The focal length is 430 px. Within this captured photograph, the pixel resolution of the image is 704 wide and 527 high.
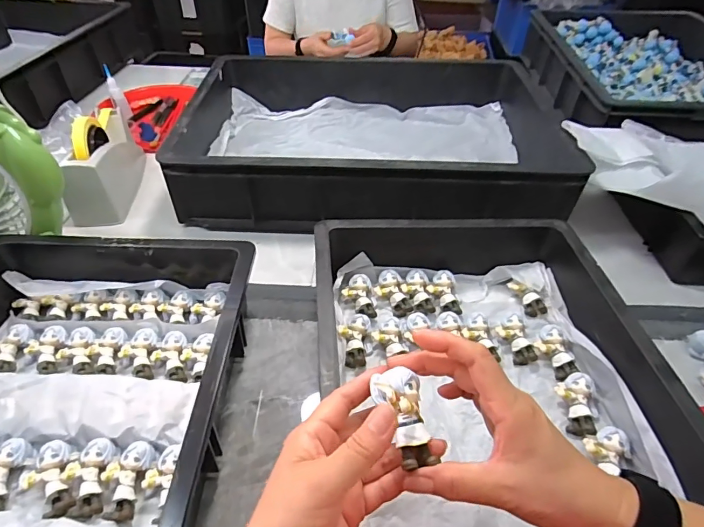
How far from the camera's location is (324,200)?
61.7cm

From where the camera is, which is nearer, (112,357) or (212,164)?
(112,357)

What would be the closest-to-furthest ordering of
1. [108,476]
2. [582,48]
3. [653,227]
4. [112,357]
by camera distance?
[108,476] < [112,357] < [653,227] < [582,48]

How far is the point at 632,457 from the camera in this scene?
404mm

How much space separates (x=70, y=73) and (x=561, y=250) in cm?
98.5

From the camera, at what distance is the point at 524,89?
0.774 m

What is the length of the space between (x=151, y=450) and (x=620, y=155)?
700mm

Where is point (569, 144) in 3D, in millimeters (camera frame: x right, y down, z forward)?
(308, -169, 632)

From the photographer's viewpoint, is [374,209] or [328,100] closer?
[374,209]

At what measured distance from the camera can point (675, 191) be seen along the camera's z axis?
21.97 inches

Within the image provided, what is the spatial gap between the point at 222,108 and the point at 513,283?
60.2 cm

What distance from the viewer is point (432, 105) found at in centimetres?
89.2

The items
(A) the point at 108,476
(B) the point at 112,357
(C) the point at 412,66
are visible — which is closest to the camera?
(A) the point at 108,476

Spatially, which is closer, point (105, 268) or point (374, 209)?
point (105, 268)

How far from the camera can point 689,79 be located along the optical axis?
34.58 inches

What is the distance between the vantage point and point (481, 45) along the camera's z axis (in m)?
2.115

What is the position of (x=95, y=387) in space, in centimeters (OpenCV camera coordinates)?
(-25.1, 12.1, 40.6)

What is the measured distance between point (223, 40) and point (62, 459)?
7.554 feet

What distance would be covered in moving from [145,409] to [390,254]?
322mm

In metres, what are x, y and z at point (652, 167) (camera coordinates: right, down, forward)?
(0.424, -0.134, 0.634)

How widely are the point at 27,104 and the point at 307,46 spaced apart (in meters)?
0.654

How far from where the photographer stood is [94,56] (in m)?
0.966

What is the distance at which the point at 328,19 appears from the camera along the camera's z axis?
1.166 m
